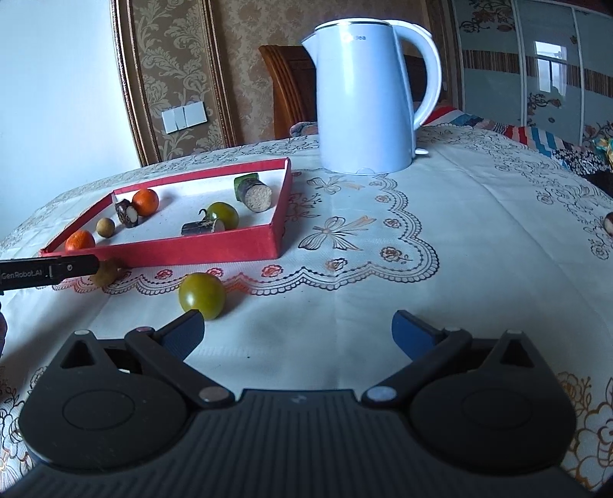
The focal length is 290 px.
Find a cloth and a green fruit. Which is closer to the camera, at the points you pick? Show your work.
Cloth: pixel (440, 244), depth ≈ 22.5 cm
Green fruit: pixel (201, 296), depth ≈ 17.8 cm
Compare the depths: 17.8 < 22.5
Closer: green fruit
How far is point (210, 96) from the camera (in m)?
1.008
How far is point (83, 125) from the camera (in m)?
0.771
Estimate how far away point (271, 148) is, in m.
0.599
